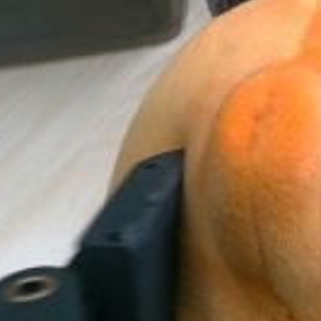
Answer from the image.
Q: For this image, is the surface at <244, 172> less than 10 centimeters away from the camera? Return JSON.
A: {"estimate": true}
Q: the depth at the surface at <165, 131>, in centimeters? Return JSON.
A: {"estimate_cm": 10}
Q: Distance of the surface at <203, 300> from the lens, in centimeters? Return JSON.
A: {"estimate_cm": 8}
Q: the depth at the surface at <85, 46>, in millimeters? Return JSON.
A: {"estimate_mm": 319}
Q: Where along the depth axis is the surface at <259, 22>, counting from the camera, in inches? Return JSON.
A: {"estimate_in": 4}
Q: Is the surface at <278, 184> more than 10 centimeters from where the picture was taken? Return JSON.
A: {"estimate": false}
